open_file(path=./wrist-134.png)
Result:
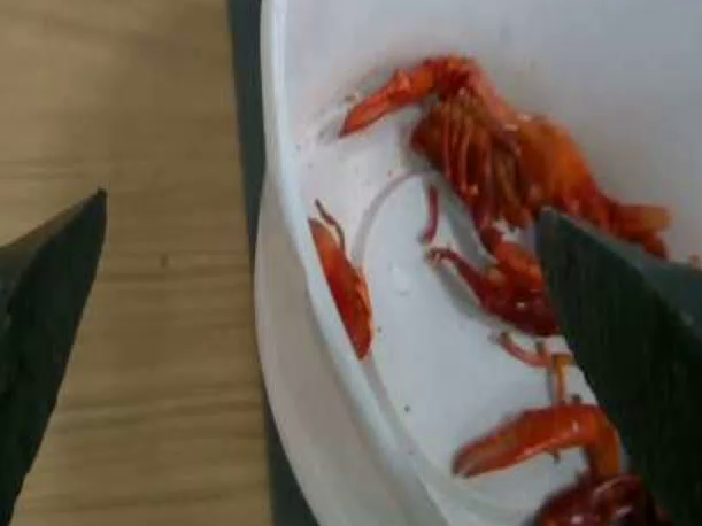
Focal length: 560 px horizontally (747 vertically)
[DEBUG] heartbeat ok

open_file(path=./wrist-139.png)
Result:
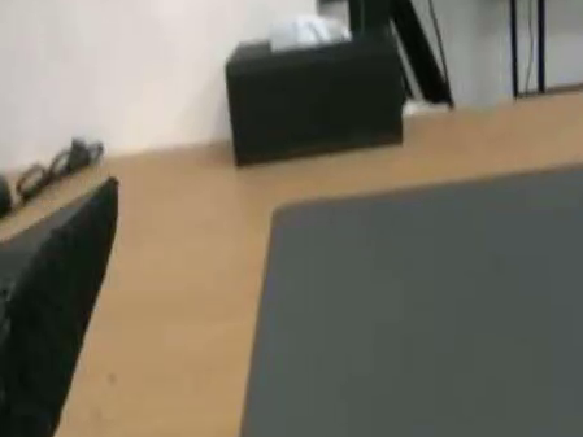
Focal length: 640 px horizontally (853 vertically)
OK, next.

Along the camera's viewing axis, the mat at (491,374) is 35.2 cm out.
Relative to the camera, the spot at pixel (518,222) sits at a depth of 51.1 cm.
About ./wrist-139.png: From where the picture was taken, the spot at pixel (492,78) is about 307.9 cm away.
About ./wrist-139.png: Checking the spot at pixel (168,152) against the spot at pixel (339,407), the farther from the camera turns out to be the spot at pixel (168,152).
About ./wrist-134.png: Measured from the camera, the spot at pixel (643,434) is 10.0 cm away.
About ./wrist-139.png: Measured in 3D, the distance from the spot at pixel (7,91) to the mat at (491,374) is 75.1 cm.
